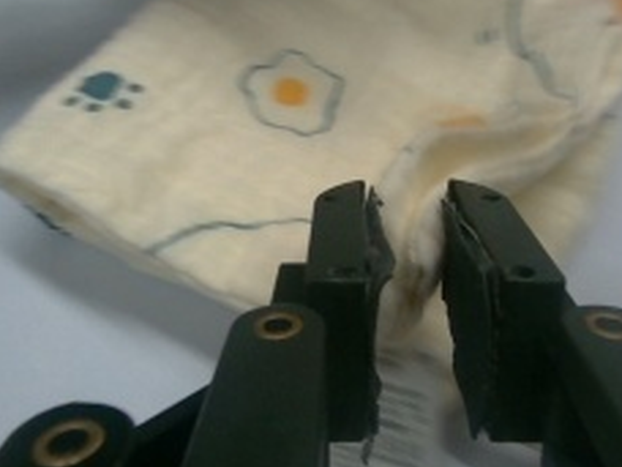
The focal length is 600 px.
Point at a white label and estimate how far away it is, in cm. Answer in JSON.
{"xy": [399, 443], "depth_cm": 12.9}
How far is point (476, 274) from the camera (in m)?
0.081
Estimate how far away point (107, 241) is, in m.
0.137
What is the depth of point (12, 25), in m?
0.237
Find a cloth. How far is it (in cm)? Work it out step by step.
Location: (353, 102)
Endpoints: (133, 19), (596, 191)
Apparent size = √((596 − 133)² + (191 − 19)²) = 494 px
True size ≈ 13.6 cm
Distance from the camera = focal length × true size / apparent size = 600 × 13.6 / 494 = 16.5 cm
